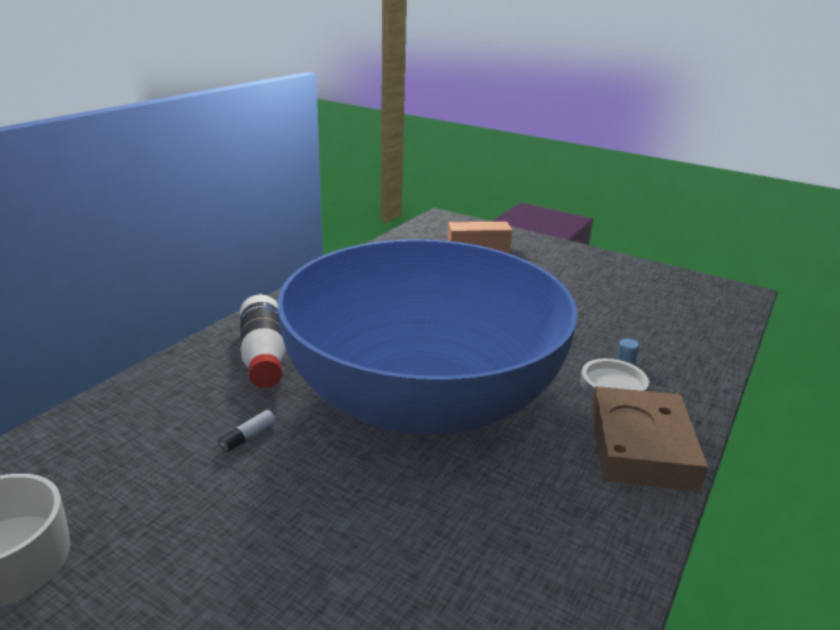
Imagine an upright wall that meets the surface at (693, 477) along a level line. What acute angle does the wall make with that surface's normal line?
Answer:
90 degrees
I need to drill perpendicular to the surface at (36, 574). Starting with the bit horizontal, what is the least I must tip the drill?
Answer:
4 degrees
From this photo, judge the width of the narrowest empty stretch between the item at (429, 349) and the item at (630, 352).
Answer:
0.095 m
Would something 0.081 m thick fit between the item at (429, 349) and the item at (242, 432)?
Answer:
no
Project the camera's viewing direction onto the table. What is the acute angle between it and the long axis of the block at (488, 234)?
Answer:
83 degrees
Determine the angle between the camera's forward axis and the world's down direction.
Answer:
61 degrees
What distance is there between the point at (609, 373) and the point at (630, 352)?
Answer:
0.031 m
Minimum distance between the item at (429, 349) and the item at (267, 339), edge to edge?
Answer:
0.026 m
